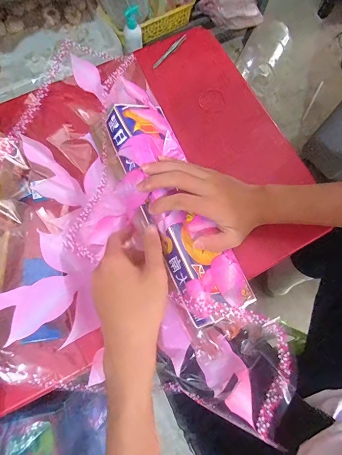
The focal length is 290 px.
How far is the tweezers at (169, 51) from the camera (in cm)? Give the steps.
Opposite edges: (186, 35), (153, 69)
Actual span parallel to the image plane: about 8.3 cm
Span in pixels = sqrt((186 - 153)^2 + (69 - 35)^2) = 47 px
Depth = focal length * actual span / span in pixels = 290 * 8.3 / 47 = 51.2 cm
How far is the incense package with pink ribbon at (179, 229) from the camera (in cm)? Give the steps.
Opposite edges: (111, 109), (216, 321)
Actual span parallel to the image plane: about 31.0 cm
Span in pixels = sqrt((216 - 111)^2 + (321 - 109)^2) = 237 px
Depth = focal length * actual span / span in pixels = 290 * 31.0 / 237 = 37.9 cm
